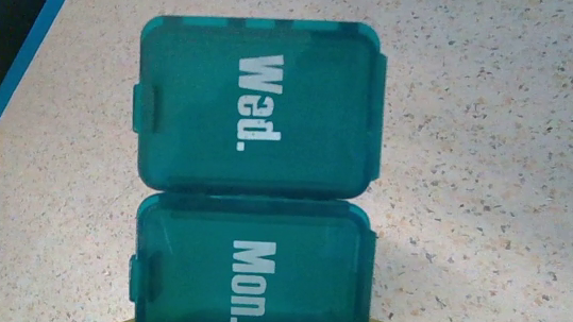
Can you estimate how wide the dark teal pill box at pixel (252, 106) actually is? No need to be exact.
Around 3 cm, I'd say.
How far away does the dark teal pill box at pixel (252, 106) sit from the point where this was shot? No need to be exact.
Approximately 7 cm.
How big is the dark teal pill box at pixel (252, 106) along its longest side? No need to be exact.
4 cm.
